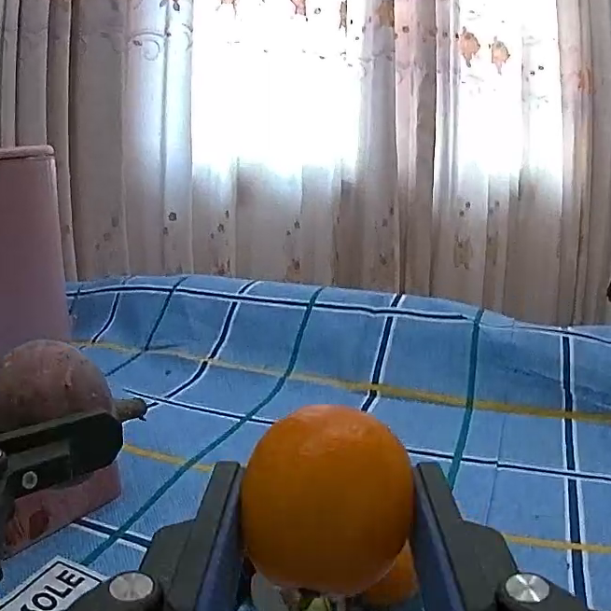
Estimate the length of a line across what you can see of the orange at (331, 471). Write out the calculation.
Real span ≈ 3.7 cm
Edges: (313, 590), (341, 407)
Span in pixels = √((341 − 313)² + (590 − 407)²) = 185 px
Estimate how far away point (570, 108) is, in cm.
200.9
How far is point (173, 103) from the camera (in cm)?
115.8
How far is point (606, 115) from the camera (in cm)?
210.3
